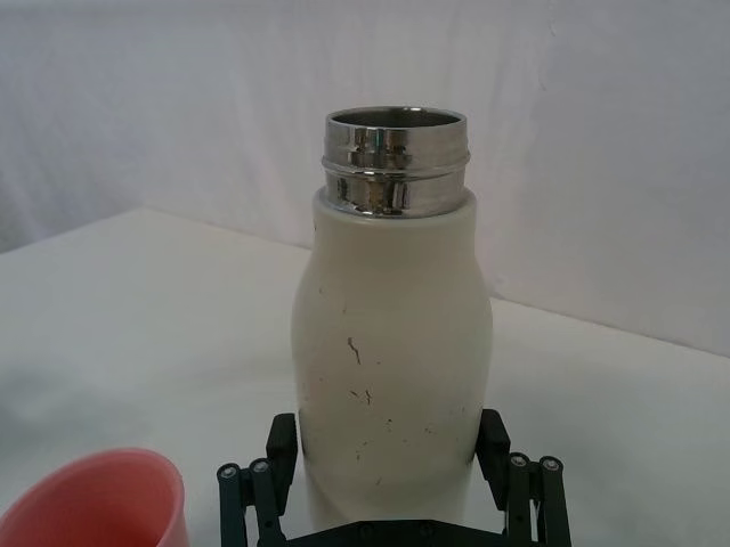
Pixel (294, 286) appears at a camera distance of 20.5 inches.
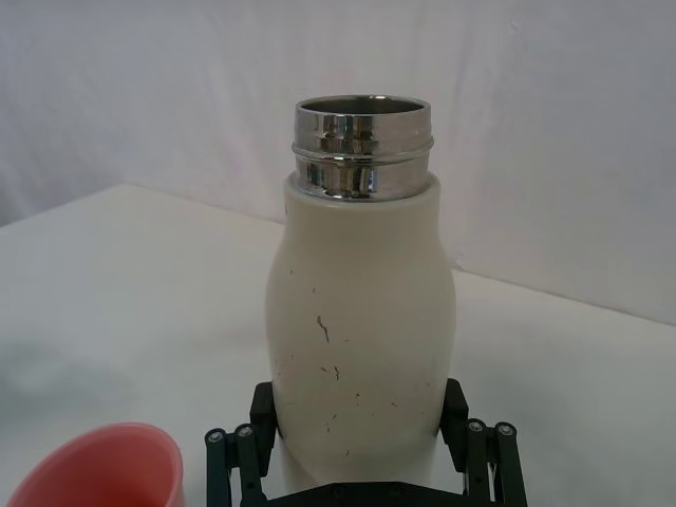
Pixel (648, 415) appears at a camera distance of 11.8 inches.
